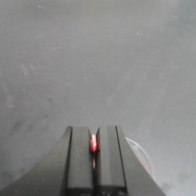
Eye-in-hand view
the depth at the spot at 50,187? The distance between the lens and the spot at 50,187 is 2.6 inches.
Next, the distance between the spot at 42,64 and the red spoon at 94,143. In the real scene, the spot at 42,64 and the red spoon at 94,143 are separated by 8.1 inches, point to point.
How far is the red spoon at 94,143 from where the picture was taken? The red spoon at 94,143 lies at roughly 4.0 inches from the camera.
The spot at 97,11 and the spot at 137,96: distance? The spot at 97,11 and the spot at 137,96 sit about 7.4 inches from each other.
What depth does the camera see the spot at 97,11 at? The spot at 97,11 lies at roughly 14.9 inches from the camera.
How far off is the spot at 150,104 from whoever took this picture? The camera's distance to the spot at 150,104 comes out to 11.9 inches.
